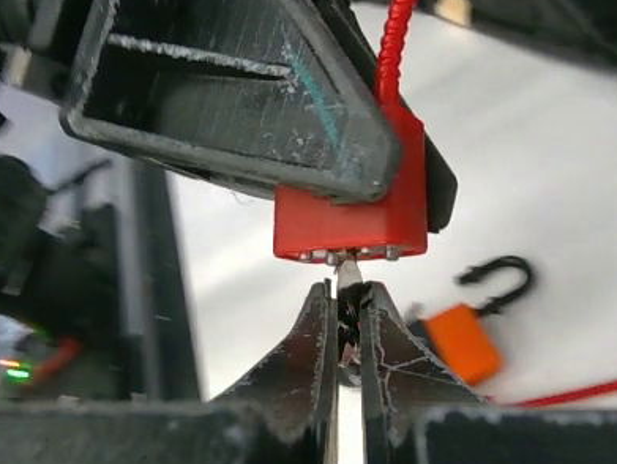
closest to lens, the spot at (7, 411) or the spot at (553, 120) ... the spot at (7, 411)
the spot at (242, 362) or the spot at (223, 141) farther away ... the spot at (242, 362)
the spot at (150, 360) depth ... 43cm
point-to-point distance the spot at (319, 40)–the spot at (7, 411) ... 11cm
